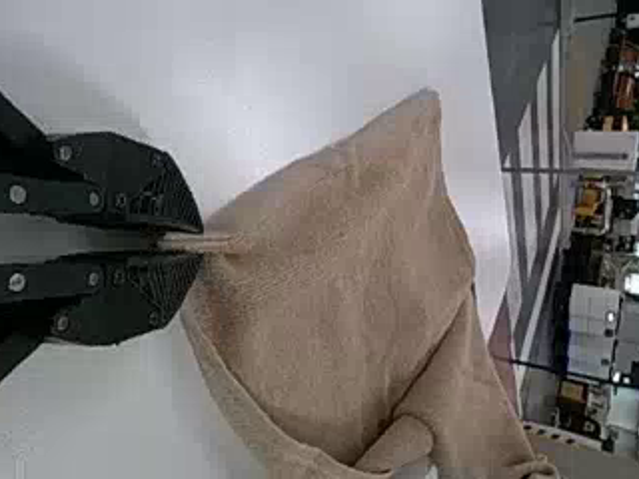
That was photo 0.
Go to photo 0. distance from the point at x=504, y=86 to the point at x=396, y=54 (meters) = 3.5
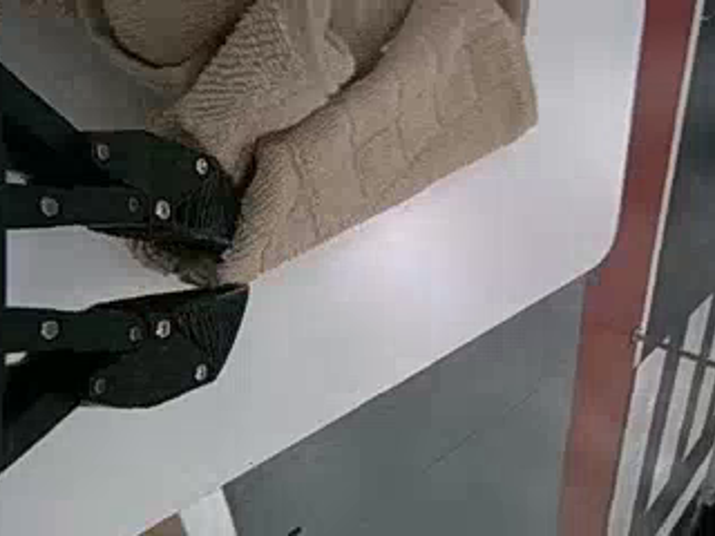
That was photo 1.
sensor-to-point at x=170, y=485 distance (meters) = 0.3
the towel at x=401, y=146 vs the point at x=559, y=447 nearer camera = towel at x=401, y=146
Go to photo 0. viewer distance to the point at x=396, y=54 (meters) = 0.4
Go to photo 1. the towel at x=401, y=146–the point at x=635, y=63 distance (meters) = 0.3
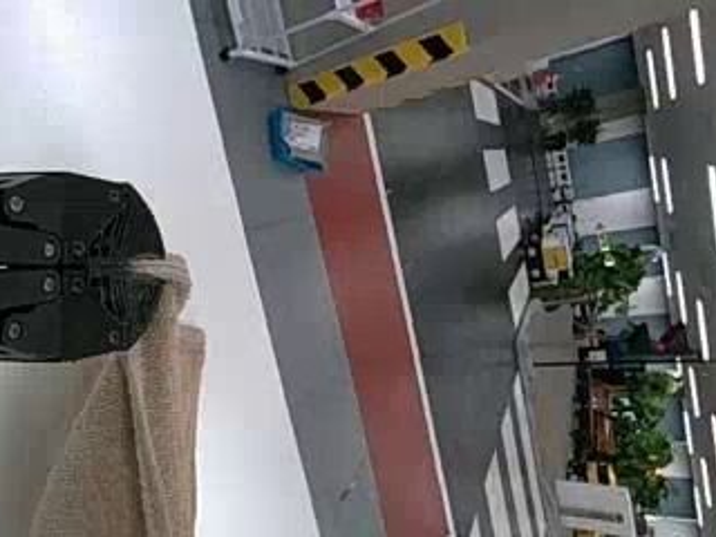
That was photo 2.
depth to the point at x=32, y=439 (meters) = 0.3
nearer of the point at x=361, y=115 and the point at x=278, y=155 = point at x=278, y=155
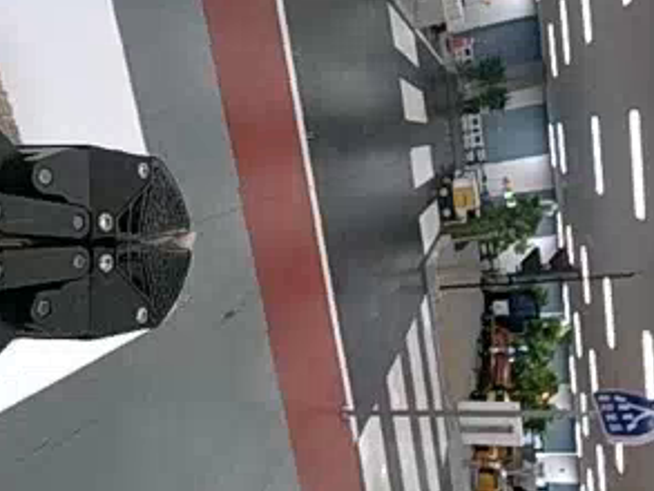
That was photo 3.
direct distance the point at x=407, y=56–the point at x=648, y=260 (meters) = 4.3
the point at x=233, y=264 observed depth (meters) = 2.2
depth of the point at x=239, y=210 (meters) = 2.3
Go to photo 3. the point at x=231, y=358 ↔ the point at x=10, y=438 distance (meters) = 1.0
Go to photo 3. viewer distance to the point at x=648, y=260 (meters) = 5.5
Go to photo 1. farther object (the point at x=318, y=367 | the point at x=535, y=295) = point at x=535, y=295
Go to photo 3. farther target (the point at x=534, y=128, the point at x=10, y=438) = point at x=534, y=128
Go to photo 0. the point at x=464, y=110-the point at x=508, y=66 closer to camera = point at x=464, y=110
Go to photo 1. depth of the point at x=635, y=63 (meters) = 0.4
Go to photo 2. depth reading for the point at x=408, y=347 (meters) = 3.1
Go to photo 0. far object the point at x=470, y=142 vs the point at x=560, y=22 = point at x=560, y=22
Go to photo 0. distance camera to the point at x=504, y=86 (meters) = 3.4
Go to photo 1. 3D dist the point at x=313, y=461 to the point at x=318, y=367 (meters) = 1.3
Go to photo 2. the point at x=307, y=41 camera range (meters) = 2.0
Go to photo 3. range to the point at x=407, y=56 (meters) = 7.2
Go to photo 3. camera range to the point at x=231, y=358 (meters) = 2.1
